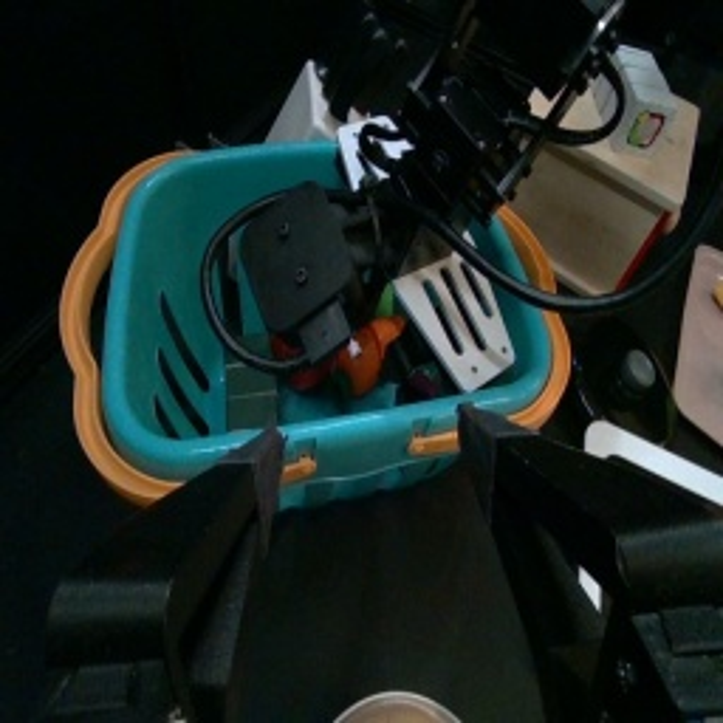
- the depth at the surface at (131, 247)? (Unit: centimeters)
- It's about 24.8 cm away.
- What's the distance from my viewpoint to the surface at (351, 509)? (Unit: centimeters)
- 32.4 cm from the camera.
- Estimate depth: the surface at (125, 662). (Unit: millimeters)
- Depth: 68 mm.
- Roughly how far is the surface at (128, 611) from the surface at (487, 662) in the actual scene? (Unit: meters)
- Around 0.277 m.
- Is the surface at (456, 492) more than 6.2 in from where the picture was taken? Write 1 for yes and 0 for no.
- 1
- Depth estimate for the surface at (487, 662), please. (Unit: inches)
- The depth is 11.4 in.
